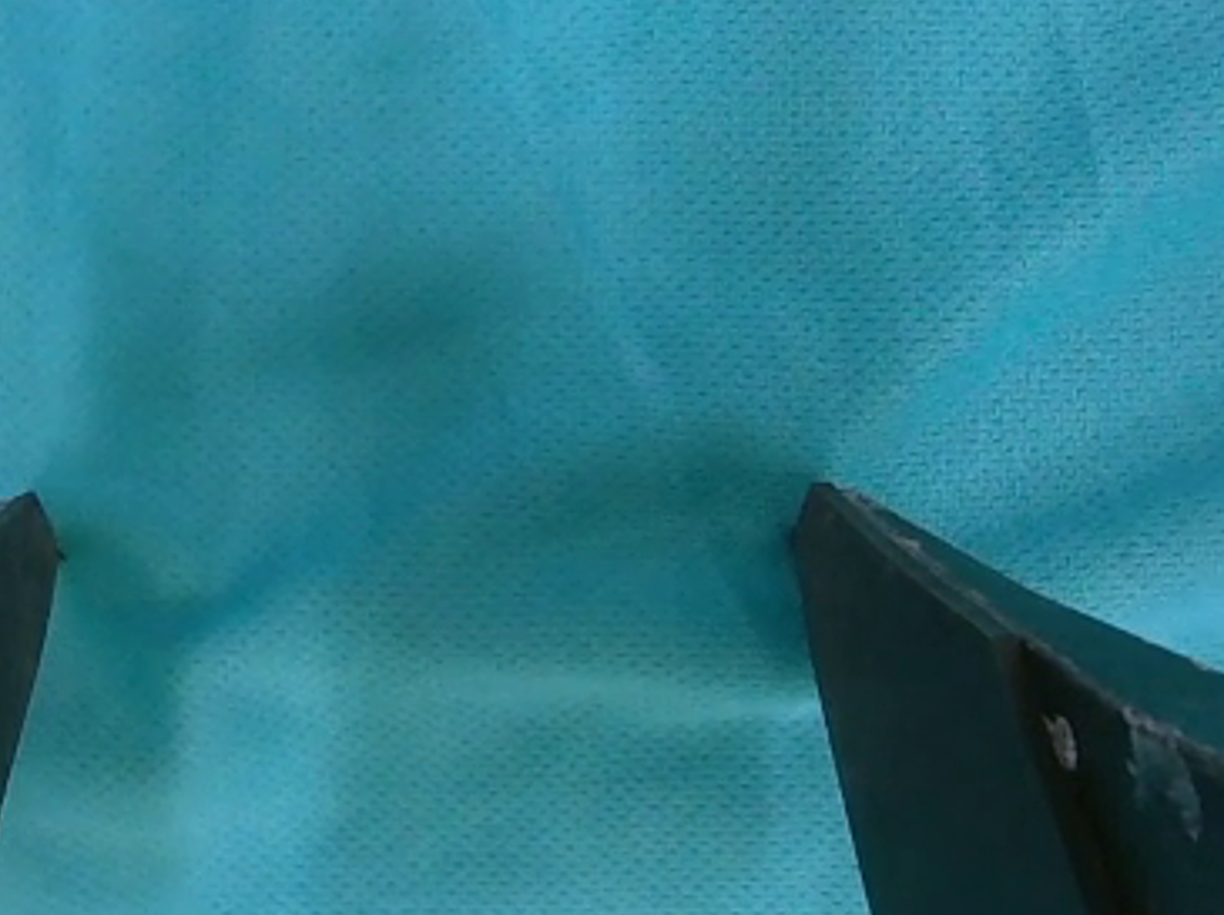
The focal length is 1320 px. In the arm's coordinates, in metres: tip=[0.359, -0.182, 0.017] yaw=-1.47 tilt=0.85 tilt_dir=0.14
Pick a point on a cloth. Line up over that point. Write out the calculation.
Cloth: pixel (397, 78)
Spot straight below the gripper: (421, 525)
Offset right in the picture: about -0.003 m
Offset up in the picture: about 0.052 m
Picture right, in the arm's axes = (cos(yaw), sin(yaw)) = (cos(-1.47), sin(-1.47)) = (0.101, -0.995)
Picture up, in the arm's axes = (-sin(yaw), cos(yaw)) = (0.995, 0.101)
Move = offset right * picture right + offset up * picture up = -0.003 * (0.101, -0.995) + 0.052 * (0.995, 0.101) = (0.051, 0.008) m
New position = tip + move = (0.359, -0.182) + (0.051, 0.008) = (0.410, -0.174) m
Length of the move = sqrt(0.051^2 + 0.008^2) = 0.052 m
Lined up before moving (within 0.02 m)? 0.052 >= 0.02, so no
